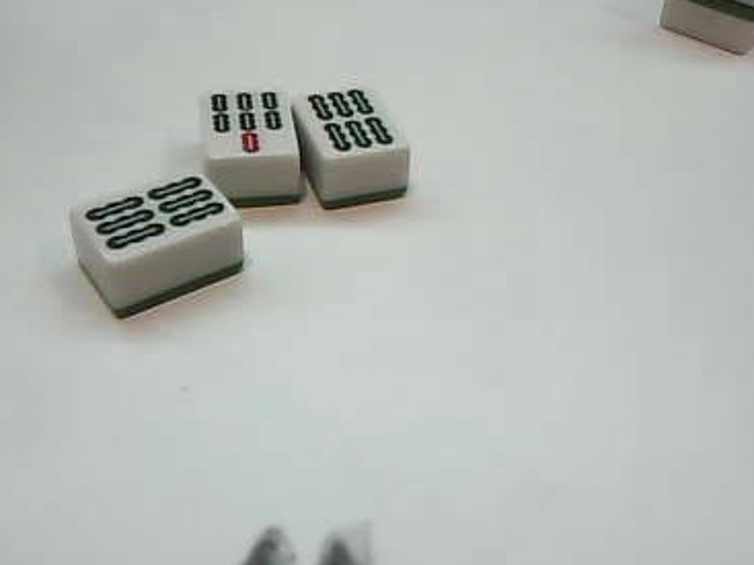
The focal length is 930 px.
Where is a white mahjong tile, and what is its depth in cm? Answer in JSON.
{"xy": [161, 241], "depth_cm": 27.9}
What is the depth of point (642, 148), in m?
0.374
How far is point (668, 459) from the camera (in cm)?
25.4
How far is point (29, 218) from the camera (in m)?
0.319
